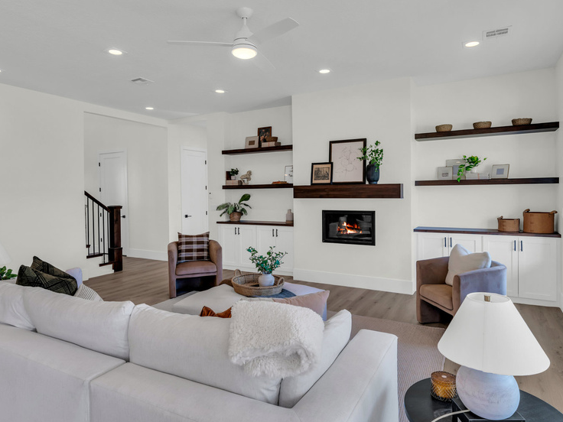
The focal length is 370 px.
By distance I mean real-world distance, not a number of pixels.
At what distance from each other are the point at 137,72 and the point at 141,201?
3.81 meters

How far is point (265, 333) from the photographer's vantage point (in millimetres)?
1295

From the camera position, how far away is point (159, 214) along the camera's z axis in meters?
7.47

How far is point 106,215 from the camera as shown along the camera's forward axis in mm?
7293

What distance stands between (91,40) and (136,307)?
285cm

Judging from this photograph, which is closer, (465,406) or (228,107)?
(465,406)

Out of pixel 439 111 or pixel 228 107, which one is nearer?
pixel 439 111

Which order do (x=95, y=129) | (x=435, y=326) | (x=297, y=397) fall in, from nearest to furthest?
(x=297, y=397), (x=435, y=326), (x=95, y=129)

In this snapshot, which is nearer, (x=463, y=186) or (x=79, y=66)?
(x=79, y=66)

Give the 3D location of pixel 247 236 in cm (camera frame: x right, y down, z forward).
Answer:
(-56, 42, 626)

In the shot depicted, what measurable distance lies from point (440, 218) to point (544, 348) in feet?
7.40

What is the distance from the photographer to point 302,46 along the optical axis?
3.63 m

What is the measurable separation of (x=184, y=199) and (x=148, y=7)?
5070 mm

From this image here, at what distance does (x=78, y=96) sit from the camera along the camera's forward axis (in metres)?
5.43

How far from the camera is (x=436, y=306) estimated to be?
362cm

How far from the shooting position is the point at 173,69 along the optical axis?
433 cm

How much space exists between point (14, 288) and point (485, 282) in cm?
345

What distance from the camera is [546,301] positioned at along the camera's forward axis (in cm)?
423

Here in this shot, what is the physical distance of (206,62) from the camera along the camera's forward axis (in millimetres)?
4079

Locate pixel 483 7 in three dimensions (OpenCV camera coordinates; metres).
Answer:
(1.60, -1.61, 2.86)

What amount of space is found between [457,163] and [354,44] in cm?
233

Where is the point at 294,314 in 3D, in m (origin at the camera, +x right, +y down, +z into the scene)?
(0.04, 0.35, 1.31)

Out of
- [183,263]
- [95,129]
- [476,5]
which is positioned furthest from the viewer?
[95,129]
